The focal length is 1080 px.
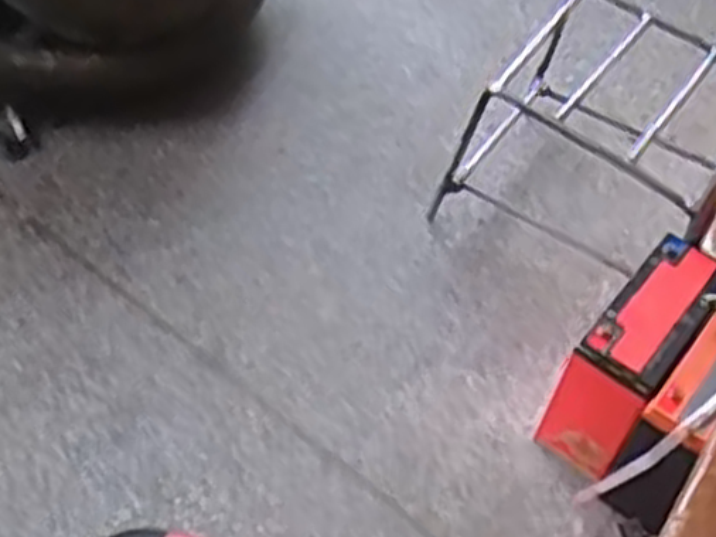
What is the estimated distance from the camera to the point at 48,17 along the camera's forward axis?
1215 millimetres

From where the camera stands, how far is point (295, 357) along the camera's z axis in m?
1.118

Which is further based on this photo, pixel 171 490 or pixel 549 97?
pixel 549 97

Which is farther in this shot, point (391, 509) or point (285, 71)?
point (285, 71)

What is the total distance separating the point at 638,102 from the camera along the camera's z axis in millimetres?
1502

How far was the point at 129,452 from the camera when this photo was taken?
3.387 feet

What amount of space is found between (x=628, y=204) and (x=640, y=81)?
298 mm

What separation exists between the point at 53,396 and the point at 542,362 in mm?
508

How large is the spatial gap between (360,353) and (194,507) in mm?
241

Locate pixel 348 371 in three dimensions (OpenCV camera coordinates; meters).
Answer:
(-0.010, 0.107, 1.119)

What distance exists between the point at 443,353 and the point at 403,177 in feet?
0.838

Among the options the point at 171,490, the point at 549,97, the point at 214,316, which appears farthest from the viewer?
the point at 549,97

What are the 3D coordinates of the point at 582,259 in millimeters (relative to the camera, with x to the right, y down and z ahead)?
(258, -10, 1243)

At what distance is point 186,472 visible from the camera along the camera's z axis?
1.026 metres

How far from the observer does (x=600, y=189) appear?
1.316 metres

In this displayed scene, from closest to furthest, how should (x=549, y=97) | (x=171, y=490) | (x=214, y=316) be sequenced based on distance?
(x=171, y=490)
(x=214, y=316)
(x=549, y=97)

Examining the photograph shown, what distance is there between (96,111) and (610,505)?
2.447 feet

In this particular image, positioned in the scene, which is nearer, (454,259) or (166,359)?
(166,359)

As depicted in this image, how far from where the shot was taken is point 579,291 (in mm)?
1236

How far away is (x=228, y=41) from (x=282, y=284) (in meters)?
0.453

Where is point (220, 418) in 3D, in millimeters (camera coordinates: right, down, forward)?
(-136, 148, 1066)

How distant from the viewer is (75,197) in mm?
1229

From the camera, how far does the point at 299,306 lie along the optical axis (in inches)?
45.87
